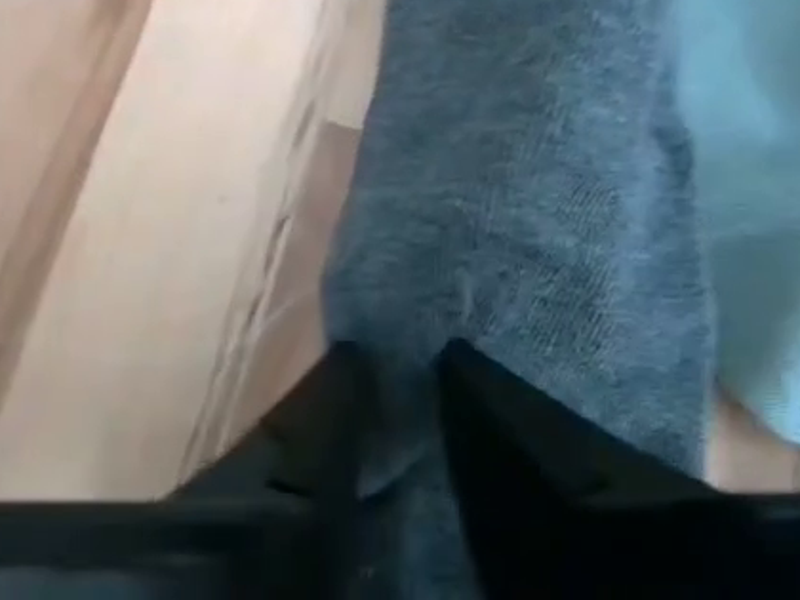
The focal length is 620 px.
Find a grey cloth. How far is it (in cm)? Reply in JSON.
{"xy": [517, 246], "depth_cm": 10.1}
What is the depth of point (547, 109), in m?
0.11
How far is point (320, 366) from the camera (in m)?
0.09
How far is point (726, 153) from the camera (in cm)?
11.6
